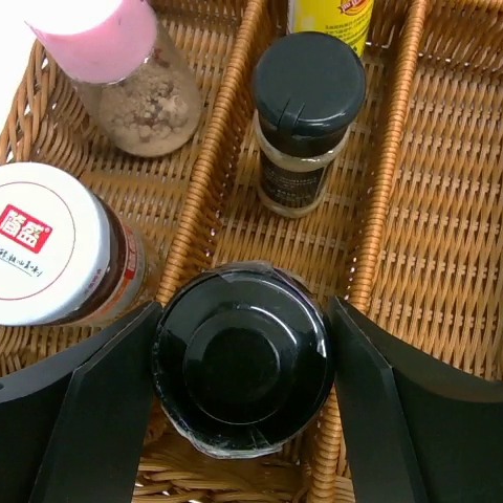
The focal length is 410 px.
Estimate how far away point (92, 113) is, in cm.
21.6
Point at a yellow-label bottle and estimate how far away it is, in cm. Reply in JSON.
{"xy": [344, 20], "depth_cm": 18.0}
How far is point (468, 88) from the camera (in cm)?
25.4
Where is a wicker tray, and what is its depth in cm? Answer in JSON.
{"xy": [451, 227], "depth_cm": 23.8}
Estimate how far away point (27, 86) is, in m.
0.210
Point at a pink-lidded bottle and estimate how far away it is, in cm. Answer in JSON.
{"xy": [134, 81], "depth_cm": 18.7}
